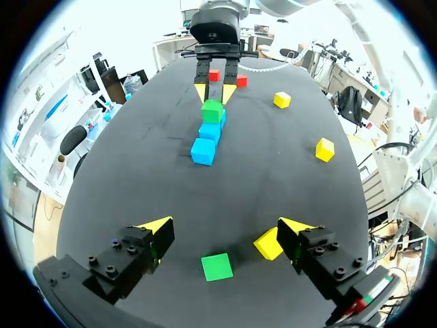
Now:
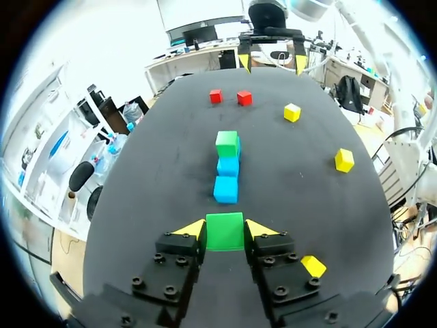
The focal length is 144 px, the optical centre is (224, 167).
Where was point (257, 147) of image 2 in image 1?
[241, 123]
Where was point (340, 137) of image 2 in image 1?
[325, 128]
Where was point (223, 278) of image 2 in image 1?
[186, 237]
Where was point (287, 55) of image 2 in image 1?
[296, 54]
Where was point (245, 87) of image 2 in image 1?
[244, 72]
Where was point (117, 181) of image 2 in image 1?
[107, 139]
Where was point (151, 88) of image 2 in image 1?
[155, 63]
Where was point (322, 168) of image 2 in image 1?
[301, 152]
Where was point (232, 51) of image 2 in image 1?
[242, 41]
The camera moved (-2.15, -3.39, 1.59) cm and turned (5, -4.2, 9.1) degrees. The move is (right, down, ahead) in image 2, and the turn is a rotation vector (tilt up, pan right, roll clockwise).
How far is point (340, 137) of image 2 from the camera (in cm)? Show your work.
Match in image 1: (325, 128)
Lens distortion: too large to triangulate
Depth ≈ 26.2 cm
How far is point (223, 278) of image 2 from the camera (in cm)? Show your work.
Match in image 1: (186, 237)
Lens distortion: too large to triangulate
Depth ≈ 15.3 cm
